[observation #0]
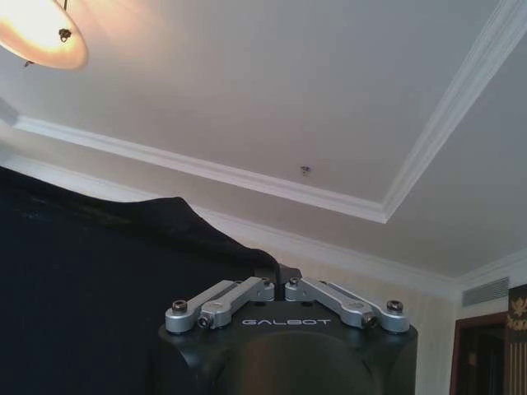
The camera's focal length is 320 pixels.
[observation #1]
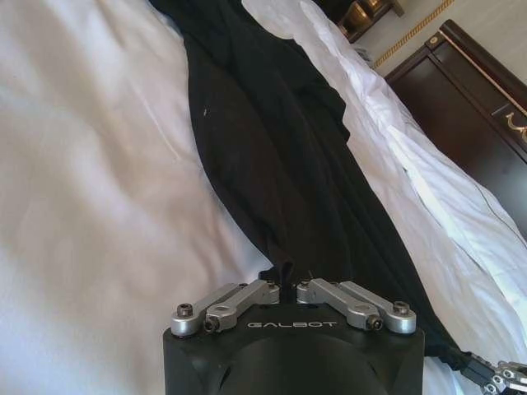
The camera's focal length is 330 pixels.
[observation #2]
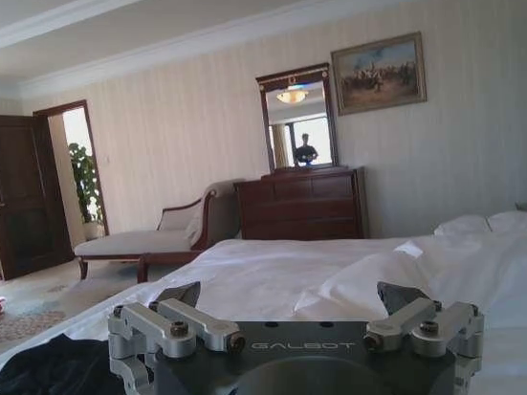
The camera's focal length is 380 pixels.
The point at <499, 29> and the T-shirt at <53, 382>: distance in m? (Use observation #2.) Close to 3.69 meters.
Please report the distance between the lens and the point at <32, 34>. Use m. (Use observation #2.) Maybe 3.51 meters.
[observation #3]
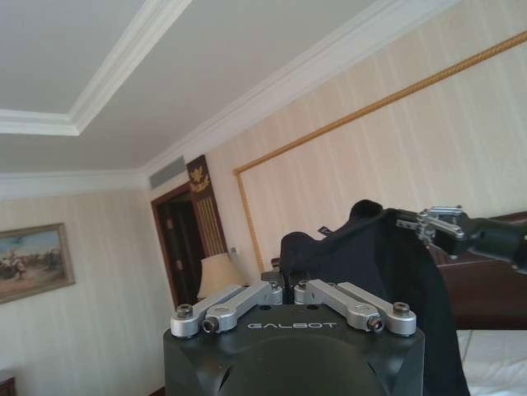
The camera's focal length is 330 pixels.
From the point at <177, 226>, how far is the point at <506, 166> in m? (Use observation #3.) roughly 3.18 meters
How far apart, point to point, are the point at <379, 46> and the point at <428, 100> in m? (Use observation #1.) Around 0.71 meters.
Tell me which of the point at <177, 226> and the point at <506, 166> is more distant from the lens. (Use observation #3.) The more distant is the point at <177, 226>.
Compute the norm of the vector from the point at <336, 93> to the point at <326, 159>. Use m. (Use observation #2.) Approximately 0.62 meters.
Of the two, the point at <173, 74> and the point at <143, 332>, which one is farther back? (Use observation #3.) The point at <143, 332> is farther.
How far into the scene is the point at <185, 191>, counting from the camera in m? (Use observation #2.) 4.31 meters from the camera.
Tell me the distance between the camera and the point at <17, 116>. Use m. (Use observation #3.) The point at <17, 116> sits about 2.17 meters away.
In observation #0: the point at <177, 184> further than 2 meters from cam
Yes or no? yes
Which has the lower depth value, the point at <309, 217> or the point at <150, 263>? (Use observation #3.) The point at <309, 217> is closest.
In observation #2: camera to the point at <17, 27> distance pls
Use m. Its depth is about 3.54 meters.
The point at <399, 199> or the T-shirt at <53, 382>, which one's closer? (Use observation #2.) The T-shirt at <53, 382>, it seems.
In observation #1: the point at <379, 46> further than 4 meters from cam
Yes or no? no
